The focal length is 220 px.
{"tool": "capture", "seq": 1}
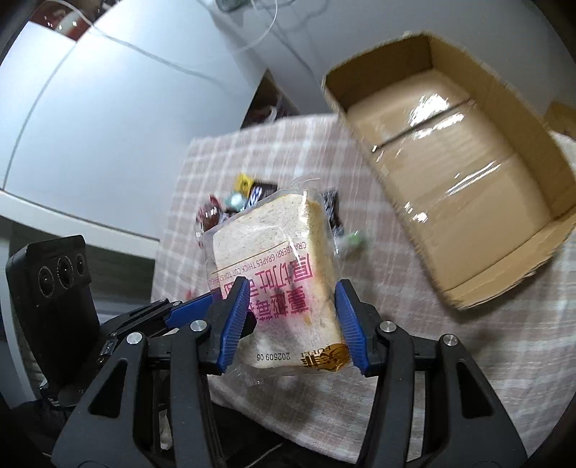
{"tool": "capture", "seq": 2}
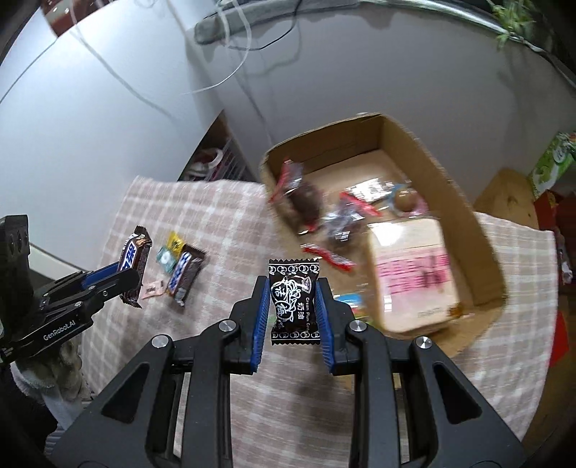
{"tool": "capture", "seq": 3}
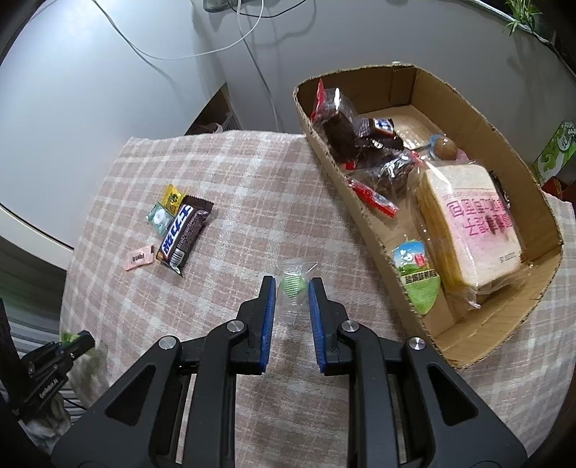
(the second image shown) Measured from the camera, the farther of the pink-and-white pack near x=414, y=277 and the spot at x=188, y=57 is the spot at x=188, y=57.
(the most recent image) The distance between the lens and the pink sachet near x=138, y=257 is 209 millimetres.
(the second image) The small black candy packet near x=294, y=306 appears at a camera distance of 116 millimetres.
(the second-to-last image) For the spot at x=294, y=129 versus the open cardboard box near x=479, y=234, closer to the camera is the open cardboard box near x=479, y=234.
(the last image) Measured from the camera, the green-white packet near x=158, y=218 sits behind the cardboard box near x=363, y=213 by 105 millimetres.
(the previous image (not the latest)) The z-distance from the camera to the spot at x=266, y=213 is 280 millimetres.
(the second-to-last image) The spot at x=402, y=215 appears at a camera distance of 231 millimetres.
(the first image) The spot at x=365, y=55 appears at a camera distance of 186 millimetres.
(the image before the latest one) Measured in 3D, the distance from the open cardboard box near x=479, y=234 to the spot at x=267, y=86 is 614 millimetres.
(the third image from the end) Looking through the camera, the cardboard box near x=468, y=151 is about 163 millimetres away.
